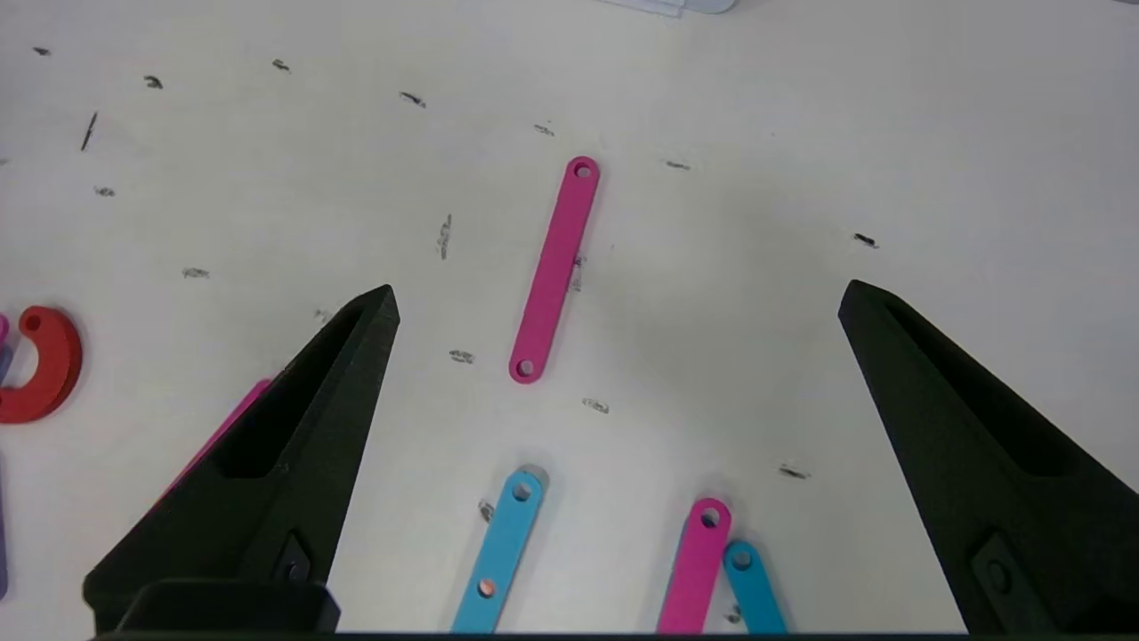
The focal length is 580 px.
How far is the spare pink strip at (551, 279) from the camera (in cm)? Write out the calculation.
Physical span ≈ 12.9 cm
Edges: (522, 382), (586, 157)
Apparent span = √((586 - 522)² + (382 - 157)²) = 234 px
Depth = focal length · physical span / apparent span = 580 · 12.9 / 234 = 32.0 cm
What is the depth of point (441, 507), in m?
0.304
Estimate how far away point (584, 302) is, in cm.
31.4
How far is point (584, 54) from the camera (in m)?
0.336
